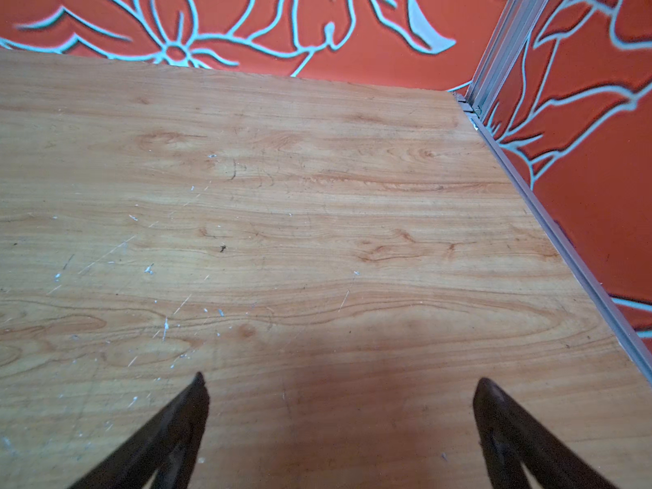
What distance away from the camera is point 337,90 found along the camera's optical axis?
14.47 inches

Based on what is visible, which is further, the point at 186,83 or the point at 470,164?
the point at 186,83

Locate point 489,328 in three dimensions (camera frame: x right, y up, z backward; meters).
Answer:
(0.114, -0.055, -0.186)

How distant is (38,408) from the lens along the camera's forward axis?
5.63 inches

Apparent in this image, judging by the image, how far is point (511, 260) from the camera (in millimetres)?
223

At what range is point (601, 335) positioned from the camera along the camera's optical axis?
0.622 ft

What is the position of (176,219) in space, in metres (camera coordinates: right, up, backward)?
(-0.114, 0.018, -0.216)

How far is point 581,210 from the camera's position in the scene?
0.291 meters

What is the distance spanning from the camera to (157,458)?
0.240 ft

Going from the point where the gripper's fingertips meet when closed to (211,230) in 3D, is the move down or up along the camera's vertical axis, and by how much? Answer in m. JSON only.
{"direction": "up", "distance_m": 0.058}

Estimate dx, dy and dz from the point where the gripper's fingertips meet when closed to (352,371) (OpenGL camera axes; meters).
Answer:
(0.012, -0.022, -0.067)

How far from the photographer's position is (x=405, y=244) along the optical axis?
222mm

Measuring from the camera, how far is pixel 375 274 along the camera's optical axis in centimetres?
20.3

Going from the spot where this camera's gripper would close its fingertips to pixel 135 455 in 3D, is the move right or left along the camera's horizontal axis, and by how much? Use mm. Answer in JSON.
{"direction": "left", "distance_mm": 48}

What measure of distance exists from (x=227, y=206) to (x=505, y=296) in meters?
0.229

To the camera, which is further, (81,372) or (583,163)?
(583,163)

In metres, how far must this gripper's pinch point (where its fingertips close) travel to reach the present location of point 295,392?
0.068

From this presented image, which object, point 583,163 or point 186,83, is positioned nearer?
point 583,163

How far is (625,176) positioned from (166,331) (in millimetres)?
410

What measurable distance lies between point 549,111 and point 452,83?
154 millimetres

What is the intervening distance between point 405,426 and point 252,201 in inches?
7.31

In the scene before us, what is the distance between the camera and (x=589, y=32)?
0.278 meters

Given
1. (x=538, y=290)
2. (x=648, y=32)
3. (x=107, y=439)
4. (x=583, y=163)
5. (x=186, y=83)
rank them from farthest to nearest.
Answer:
(x=186, y=83) → (x=583, y=163) → (x=648, y=32) → (x=538, y=290) → (x=107, y=439)

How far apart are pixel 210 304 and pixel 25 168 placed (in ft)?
0.656

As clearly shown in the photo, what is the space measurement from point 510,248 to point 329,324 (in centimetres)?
17.3

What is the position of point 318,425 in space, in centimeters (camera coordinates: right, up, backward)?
(-0.3, -8.8, -14.6)

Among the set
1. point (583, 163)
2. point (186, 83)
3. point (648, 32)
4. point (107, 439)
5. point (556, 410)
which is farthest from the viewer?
point (186, 83)
